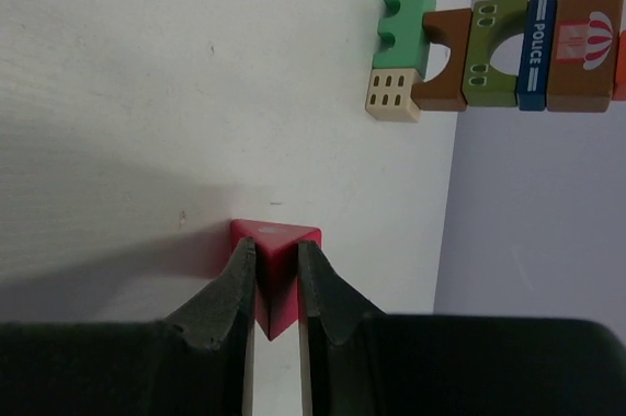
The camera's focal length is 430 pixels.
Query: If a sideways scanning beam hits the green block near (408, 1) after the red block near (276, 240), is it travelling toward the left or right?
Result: right
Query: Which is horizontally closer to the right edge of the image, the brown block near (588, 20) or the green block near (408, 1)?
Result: the brown block
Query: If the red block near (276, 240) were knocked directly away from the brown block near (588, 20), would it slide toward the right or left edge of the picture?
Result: left
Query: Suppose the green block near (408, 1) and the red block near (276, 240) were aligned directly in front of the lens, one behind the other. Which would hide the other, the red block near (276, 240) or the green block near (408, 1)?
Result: the red block
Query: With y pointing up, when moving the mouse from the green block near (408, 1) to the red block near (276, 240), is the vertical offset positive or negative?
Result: negative
